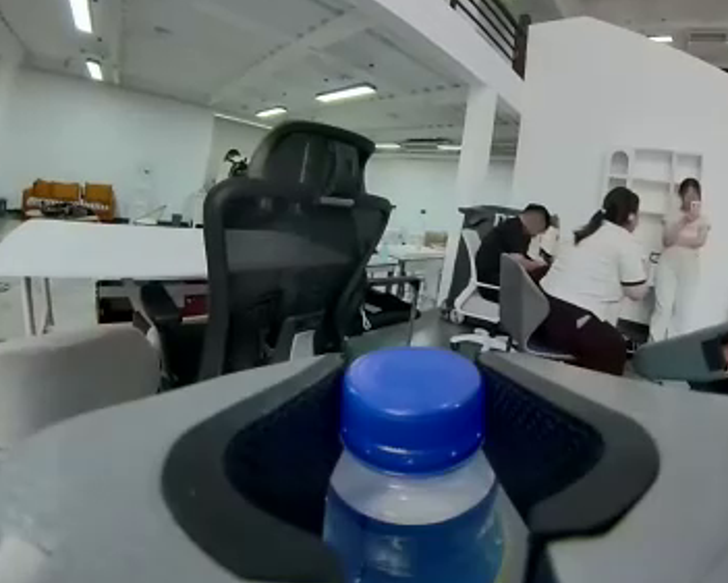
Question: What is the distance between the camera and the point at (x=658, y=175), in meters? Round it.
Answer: 2.2 m

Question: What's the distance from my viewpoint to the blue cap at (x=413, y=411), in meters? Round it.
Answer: 0.1 m

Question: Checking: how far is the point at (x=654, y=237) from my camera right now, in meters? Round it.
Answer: 2.3 m

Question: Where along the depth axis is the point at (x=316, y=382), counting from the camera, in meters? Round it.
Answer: 0.1 m

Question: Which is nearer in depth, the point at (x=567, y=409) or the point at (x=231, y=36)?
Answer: the point at (x=567, y=409)

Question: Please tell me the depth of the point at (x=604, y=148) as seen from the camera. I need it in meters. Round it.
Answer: 2.5 m

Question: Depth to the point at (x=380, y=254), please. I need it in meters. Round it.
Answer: 2.7 m

